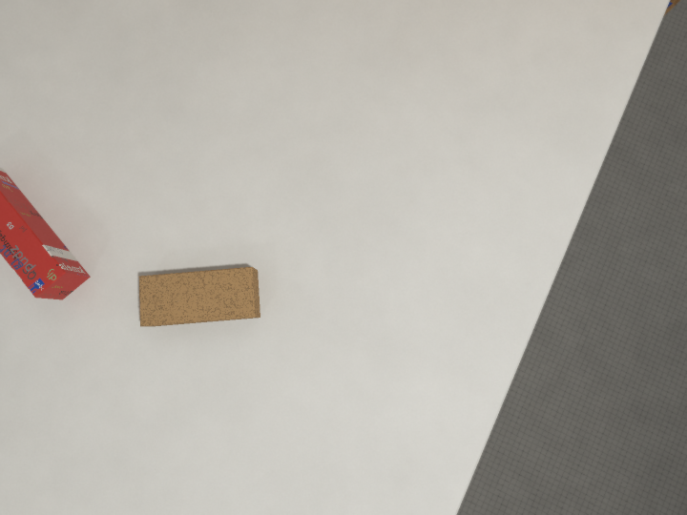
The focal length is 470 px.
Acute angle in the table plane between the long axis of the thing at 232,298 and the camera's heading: 85 degrees
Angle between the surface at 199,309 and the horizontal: 0 degrees
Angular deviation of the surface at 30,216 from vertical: 0 degrees
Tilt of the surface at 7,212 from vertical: 89 degrees
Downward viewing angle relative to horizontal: 82 degrees
